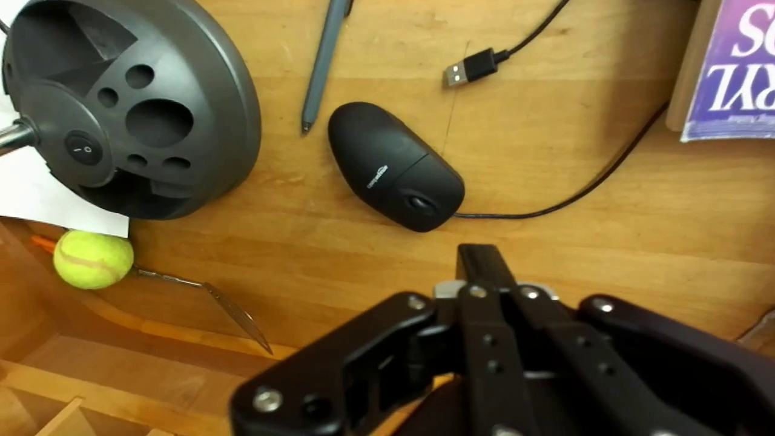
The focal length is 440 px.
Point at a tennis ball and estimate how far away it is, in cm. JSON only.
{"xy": [94, 258], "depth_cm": 40.8}
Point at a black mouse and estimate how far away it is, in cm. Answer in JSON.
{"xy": [387, 163], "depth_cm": 28.7}
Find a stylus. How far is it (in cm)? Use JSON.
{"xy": [324, 67], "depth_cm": 28.9}
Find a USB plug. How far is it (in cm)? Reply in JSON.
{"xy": [473, 68], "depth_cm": 25.9}
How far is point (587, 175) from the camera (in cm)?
28.1
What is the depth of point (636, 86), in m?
0.247
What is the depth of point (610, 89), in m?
0.252
